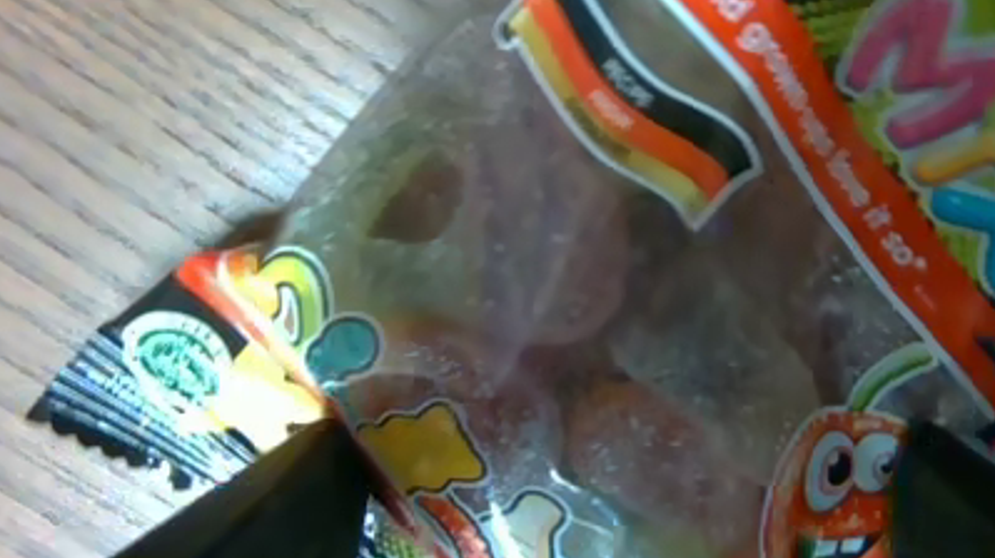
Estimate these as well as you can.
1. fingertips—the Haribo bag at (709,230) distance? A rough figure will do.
approx. 3 cm
